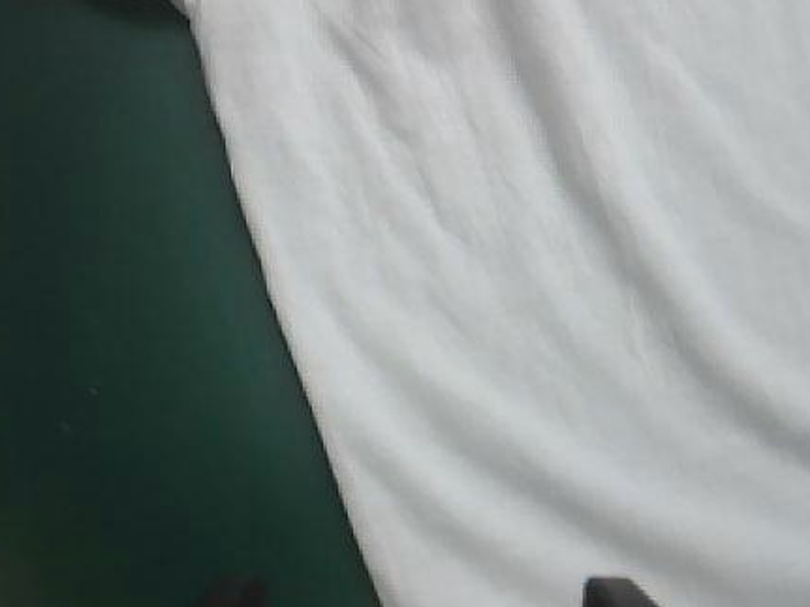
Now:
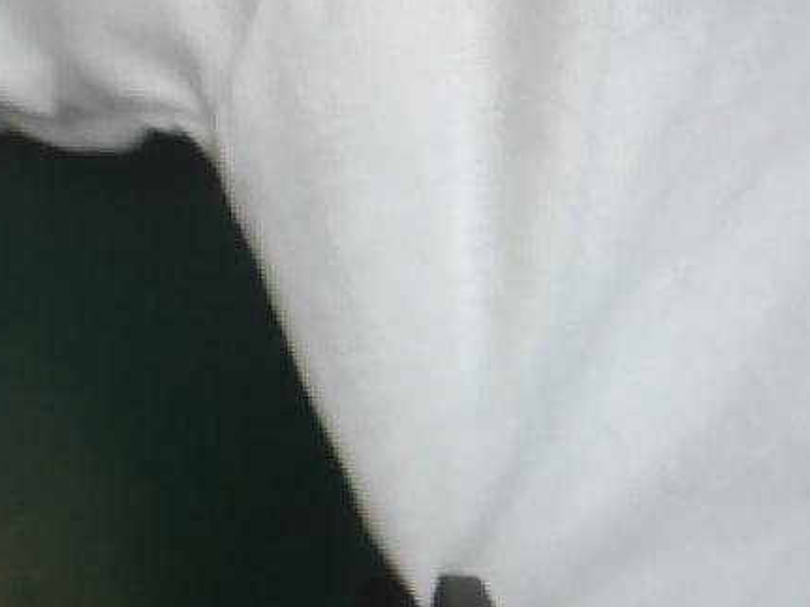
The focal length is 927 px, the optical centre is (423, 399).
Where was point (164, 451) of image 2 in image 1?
[174, 240]
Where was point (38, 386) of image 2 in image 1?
[100, 194]
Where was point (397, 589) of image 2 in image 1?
on the gripper
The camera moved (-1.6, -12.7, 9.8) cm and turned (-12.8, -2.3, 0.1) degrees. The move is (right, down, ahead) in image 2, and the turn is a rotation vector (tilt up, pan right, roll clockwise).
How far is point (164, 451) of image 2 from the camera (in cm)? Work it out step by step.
In image 1: (174, 240)
Lens distortion: small
Corrected for the turn = (174, 240) rotated by (12.8, 2.3, -0.1) degrees = (198, 18)
Parallax in y = 18 - 451 = -433 px
Pixels from centre = 18 - 399 = -381 px
Depth = (focal length * move down - pixels from centre * move ahead) / parallax = (927 * (-12.7) - (-381) * 9.8) / (-433) = (-11772.9 - (-3733.8)) / (-433) = -8039.1 / (-433) = 18.6 cm
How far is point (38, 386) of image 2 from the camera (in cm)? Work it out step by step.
In image 1: (100, 194)
Lens distortion: small
Corrected for the turn = (100, 194) rotated by (12.8, 2.3, -0.1) degrees = (117, -33)
Parallax in y = -33 - 386 = -419 px
Pixels from centre = -33 - 399 = -432 px
Depth = (focal length * move down - pixels from centre * move ahead) / parallax = (927 * (-12.7) - (-432) * 9.8) / (-419) = (-11772.9 - (-4233.6)) / (-419) = -7539.3 / (-419) = 18.0 cm
